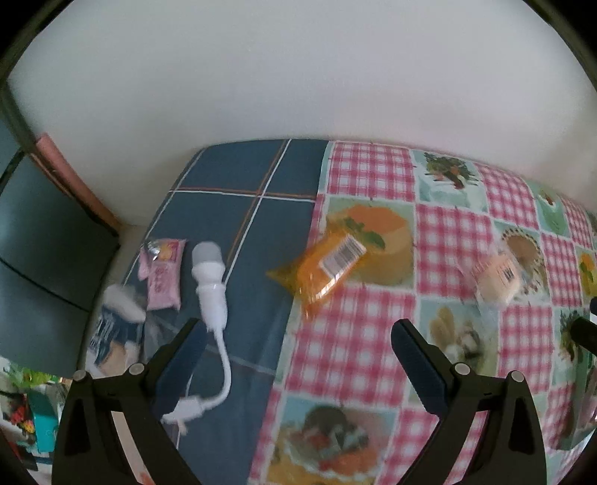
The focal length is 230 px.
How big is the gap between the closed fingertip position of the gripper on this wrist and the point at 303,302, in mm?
88

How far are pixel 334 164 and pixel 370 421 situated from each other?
32.0 centimetres

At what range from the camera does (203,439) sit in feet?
0.599

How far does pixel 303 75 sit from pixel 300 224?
24.0 cm

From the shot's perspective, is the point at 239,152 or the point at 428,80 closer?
the point at 428,80

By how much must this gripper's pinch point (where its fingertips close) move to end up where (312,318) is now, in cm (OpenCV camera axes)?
(1.6, 3.0, 10.3)

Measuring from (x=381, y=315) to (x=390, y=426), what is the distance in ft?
0.392

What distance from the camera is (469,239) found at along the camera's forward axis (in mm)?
232

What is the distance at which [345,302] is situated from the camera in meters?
0.235

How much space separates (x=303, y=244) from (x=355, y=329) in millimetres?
117

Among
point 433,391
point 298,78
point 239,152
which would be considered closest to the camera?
point 433,391

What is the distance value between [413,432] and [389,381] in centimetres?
6.7

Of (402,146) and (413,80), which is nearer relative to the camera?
(413,80)

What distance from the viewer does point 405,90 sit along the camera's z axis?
0.811 feet

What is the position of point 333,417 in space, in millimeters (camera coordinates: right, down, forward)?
(35, 157, 181)

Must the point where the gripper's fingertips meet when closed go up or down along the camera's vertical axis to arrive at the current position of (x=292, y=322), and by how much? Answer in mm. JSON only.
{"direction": "down", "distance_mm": 35}

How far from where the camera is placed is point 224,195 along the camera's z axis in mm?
344

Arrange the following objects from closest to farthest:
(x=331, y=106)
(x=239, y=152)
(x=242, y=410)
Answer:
(x=242, y=410)
(x=331, y=106)
(x=239, y=152)

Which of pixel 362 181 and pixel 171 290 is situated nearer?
pixel 171 290

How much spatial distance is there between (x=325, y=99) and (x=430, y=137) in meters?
0.184

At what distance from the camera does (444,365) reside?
0.066 metres

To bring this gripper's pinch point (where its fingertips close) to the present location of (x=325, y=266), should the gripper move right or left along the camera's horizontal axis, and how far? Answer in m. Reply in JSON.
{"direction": "right", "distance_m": 0.026}

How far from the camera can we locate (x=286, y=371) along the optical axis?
211 mm

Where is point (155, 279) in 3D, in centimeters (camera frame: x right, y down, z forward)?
(-18.0, 3.0, 24.9)

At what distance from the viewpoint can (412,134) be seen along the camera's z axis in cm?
30.6

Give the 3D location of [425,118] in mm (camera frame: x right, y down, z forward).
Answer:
(203, -218, 272)

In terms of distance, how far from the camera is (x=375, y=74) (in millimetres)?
242
